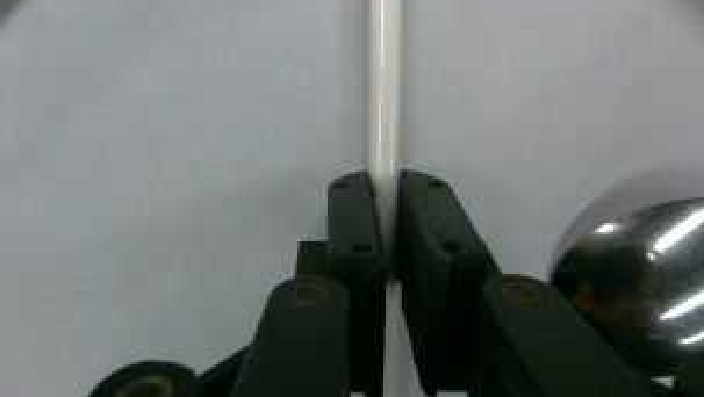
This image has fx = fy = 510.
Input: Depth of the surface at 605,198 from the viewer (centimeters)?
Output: Around 11.4 centimeters.
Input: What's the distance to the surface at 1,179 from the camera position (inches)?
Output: About 4.2 inches from the camera.
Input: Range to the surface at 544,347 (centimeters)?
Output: Depth: 5.8 centimeters.
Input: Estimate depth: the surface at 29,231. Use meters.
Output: Its depth is about 0.109 meters.
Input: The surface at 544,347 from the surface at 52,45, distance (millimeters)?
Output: The distance is about 111 millimeters.
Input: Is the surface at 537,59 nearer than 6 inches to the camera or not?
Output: Yep.
